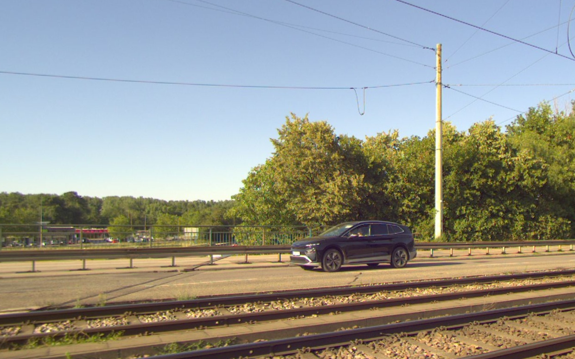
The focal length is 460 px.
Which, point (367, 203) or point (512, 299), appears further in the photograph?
point (367, 203)

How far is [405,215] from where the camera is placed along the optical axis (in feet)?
93.4

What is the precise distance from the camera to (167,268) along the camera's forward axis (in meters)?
14.7

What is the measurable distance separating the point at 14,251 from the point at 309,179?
1682 cm

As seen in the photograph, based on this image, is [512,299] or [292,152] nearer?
[512,299]

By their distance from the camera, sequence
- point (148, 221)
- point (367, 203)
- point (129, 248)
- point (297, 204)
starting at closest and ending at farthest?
point (129, 248), point (148, 221), point (297, 204), point (367, 203)

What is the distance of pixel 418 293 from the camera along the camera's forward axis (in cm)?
759

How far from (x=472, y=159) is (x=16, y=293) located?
2583cm

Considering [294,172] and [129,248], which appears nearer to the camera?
[129,248]

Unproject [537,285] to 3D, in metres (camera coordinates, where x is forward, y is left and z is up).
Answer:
(7.96, -4.69, -1.89)

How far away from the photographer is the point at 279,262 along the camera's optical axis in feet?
53.0

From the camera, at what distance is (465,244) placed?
2580 cm

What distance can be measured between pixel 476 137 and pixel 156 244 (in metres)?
24.8

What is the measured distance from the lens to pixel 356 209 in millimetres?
29790

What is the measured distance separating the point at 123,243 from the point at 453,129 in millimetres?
28364

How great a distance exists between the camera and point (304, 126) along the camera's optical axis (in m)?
26.7

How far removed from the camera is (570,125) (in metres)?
42.8

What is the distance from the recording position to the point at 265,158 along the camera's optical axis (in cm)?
3117

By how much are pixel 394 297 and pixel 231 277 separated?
17.5ft

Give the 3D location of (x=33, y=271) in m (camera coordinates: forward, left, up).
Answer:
(13.77, 7.09, -2.53)

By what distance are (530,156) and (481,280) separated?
24.6 m

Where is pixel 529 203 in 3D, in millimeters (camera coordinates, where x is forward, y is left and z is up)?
(30957, -17425, -1555)

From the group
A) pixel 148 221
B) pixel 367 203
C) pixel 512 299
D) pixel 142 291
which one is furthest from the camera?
pixel 367 203
